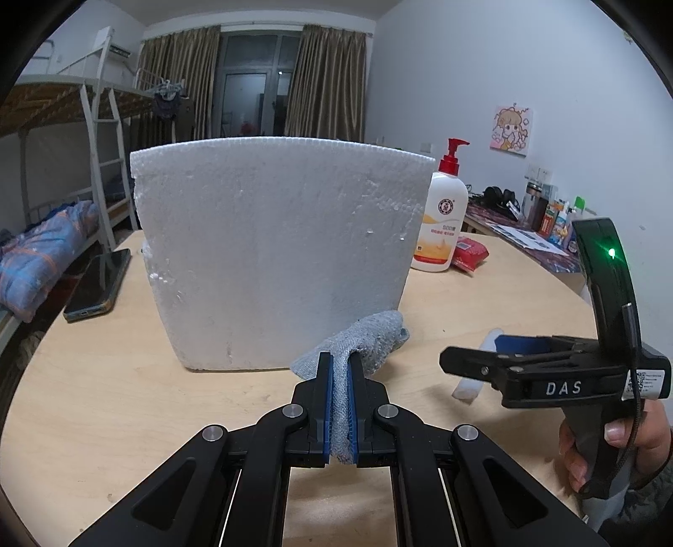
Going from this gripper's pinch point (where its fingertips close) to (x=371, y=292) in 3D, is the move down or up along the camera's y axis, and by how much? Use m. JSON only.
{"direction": "up", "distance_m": 0.035}

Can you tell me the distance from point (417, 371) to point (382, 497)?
112 millimetres

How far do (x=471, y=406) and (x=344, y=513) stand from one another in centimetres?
12.9

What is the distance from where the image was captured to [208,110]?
2459 millimetres

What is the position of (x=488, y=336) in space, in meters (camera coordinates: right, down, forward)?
(0.166, 0.048, 0.249)

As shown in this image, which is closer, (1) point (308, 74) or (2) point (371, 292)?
(2) point (371, 292)

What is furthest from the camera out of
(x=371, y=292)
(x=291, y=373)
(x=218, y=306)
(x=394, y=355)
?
(x=394, y=355)

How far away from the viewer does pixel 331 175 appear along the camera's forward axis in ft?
0.39

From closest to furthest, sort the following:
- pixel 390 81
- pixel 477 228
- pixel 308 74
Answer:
pixel 477 228 → pixel 390 81 → pixel 308 74

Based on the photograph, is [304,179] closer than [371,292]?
Yes

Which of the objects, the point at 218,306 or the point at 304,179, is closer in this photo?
the point at 304,179

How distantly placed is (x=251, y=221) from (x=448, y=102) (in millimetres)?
2154

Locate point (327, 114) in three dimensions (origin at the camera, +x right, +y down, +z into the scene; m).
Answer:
(-0.142, -2.414, 2.905)

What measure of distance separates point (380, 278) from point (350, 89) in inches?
149.18

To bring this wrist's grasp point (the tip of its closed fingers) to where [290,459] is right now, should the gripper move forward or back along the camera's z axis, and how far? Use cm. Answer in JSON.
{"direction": "back", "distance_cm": 7.1}

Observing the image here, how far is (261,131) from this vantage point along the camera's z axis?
2.98 metres

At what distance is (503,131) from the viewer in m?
1.08

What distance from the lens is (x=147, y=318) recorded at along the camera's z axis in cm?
21.1

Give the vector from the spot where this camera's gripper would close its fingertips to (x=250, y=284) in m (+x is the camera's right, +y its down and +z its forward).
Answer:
(-0.050, -0.040, 0.013)

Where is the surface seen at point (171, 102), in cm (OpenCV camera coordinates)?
(-166.0, -189.1, 163.6)

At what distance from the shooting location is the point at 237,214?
0.12 meters

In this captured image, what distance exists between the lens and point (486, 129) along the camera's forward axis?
3.917ft

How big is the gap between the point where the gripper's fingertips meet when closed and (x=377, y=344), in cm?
2.2

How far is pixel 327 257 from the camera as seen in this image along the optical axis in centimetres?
14.7

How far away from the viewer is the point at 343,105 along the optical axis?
2.87 metres

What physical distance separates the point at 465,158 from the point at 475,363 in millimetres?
1810

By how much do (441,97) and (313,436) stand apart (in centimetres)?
231.9
